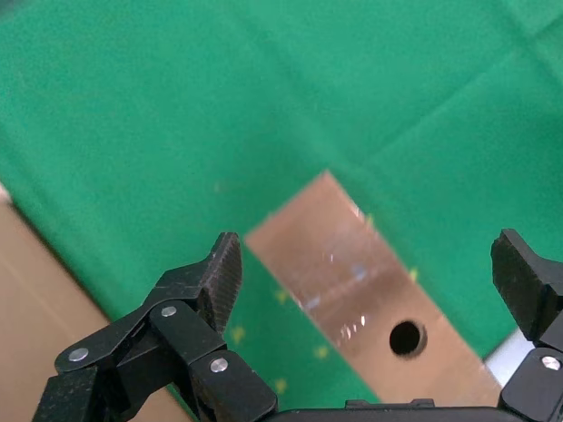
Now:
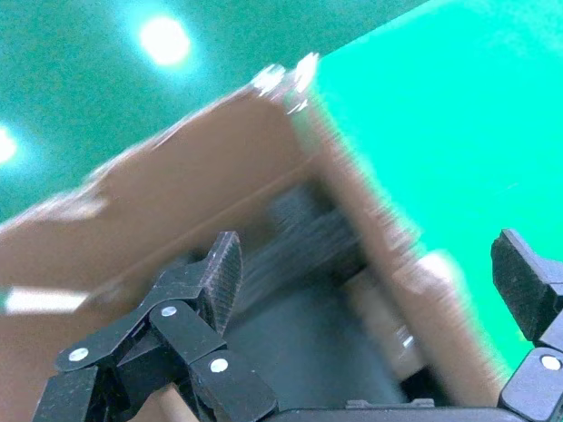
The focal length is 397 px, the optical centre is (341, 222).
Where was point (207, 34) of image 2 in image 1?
out of view
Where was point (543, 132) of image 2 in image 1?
[255, 134]
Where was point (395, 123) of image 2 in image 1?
[80, 140]
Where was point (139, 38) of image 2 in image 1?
out of view
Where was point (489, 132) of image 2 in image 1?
[195, 139]
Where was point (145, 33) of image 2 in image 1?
out of view
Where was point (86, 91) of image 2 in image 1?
out of view
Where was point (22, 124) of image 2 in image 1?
out of view
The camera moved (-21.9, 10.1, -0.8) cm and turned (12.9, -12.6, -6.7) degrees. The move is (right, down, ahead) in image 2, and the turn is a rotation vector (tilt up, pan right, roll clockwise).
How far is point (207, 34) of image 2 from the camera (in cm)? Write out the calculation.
In image 1: out of view, so can't triangulate
Estimated depth ≈ 46.1 cm
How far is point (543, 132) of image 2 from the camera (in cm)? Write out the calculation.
In image 1: (255, 134)
Lens distortion: small
With the camera's turn undone = (255, 134) rotated by (-12.9, 12.6, 6.7) degrees = (350, 222)
Shift in x = 350 - 543 = -193 px
Pixels from centre = 350 - 341 = 9 px
Depth = (focal length * move right - pixels from centre * move ahead) / shift = (397 * (-21.9) - 9 * (-0.8)) / (-193) = (-8694.3 - (-7.2)) / (-193) = -8687.1 / (-193) = 45.0 cm
